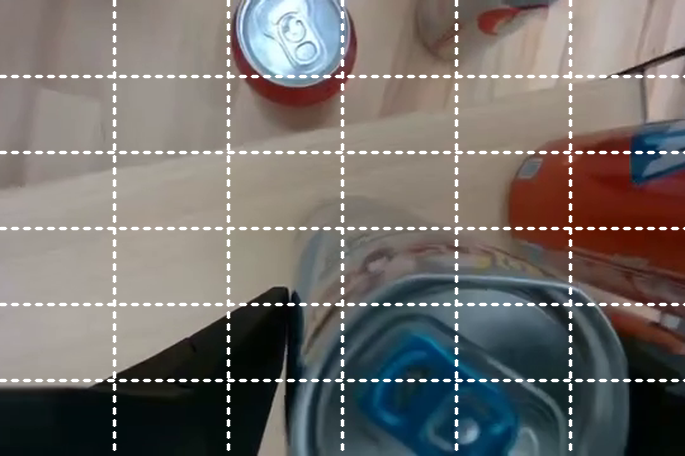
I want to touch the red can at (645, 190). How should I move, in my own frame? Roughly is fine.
7 cm right, 3 cm up, 2 cm forward

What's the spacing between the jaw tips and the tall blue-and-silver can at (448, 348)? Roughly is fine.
5 cm

